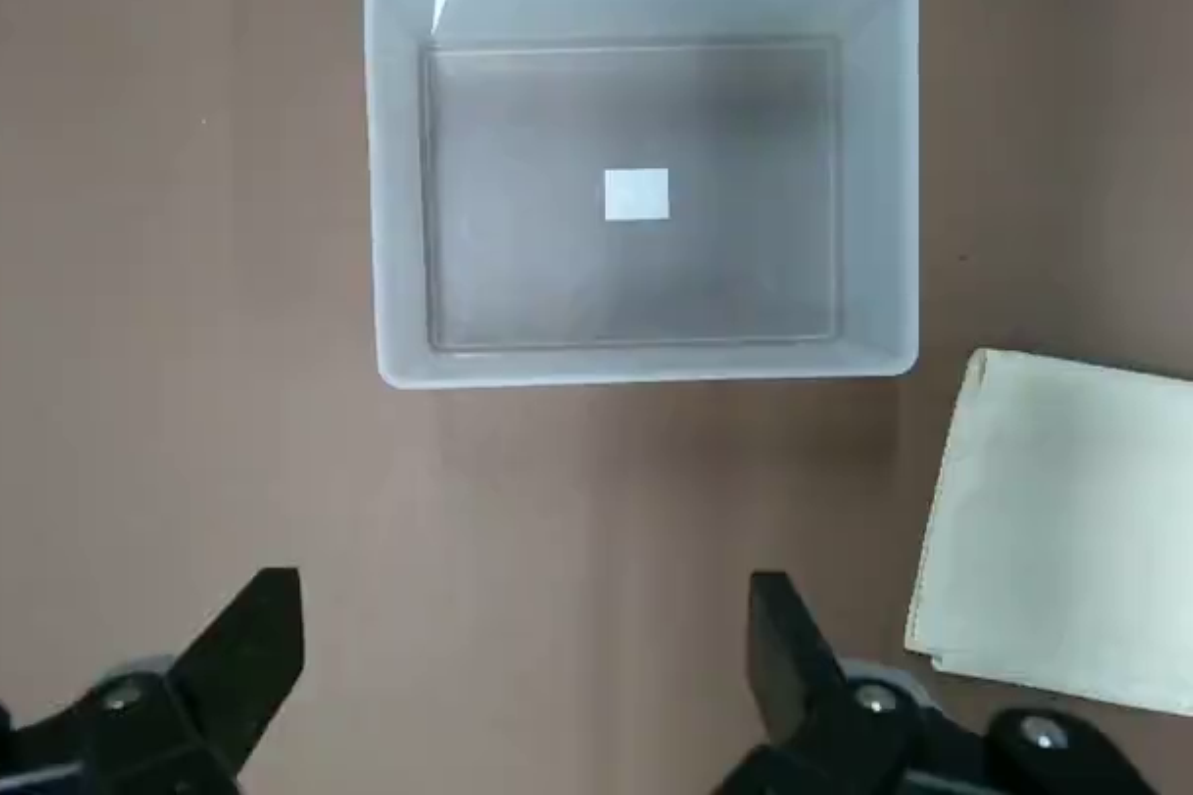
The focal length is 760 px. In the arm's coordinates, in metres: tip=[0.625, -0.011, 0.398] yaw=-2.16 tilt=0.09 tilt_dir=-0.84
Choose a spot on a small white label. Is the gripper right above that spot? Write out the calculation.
Small white label: pixel (637, 192)
Where the gripper would land: (555, 383)
Offset right in the image ≈ 0.060 m
Offset up in the image ≈ 0.137 m
Image right, in the arm's axes = (cos(yaw), sin(yaw)) = (cos(-2.16), sin(-2.16)) = (-0.556, -0.831)
Image up, in the arm's axes = (-sin(yaw), cos(yaw)) = (0.831, -0.556)
Move = offset right × image right + offset up × image up = 0.060 × (-0.556, -0.831) + 0.137 × (0.831, -0.556) = (0.080, -0.126) m
Target = tip + move = (0.625, -0.011) + (0.080, -0.126) = (0.705, -0.137) m
Length of the move = √(0.080² + (-0.126)²) = 0.149 m
Lined up (within 0.02 m)? 0.149 ≥ 0.02, so no
